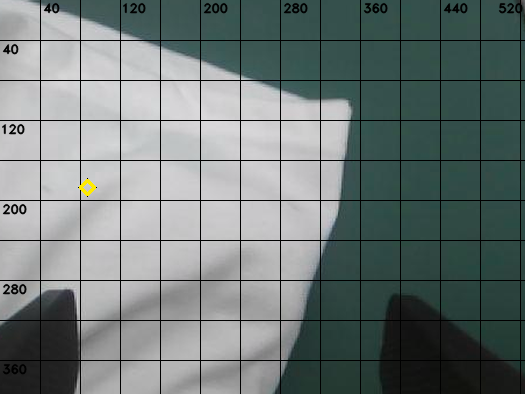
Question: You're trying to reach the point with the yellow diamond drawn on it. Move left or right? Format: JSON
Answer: {"value": "left"}

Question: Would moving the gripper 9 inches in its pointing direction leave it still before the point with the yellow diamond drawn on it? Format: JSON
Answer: {"value": false}

